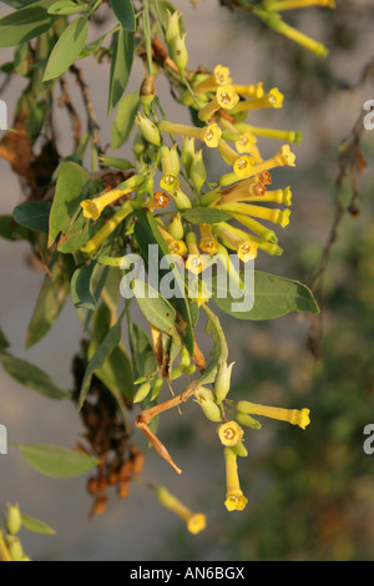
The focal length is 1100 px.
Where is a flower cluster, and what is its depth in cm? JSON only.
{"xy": [212, 222], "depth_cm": 48.0}
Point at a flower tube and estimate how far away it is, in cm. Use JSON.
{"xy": [276, 413], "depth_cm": 51.0}
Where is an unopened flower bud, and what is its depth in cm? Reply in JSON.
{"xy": [198, 171], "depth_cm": 50.3}
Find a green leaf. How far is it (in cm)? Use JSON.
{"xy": [181, 299], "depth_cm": 47.5}
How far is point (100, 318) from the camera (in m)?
0.63
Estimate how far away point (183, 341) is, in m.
0.49
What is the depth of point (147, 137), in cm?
50.0
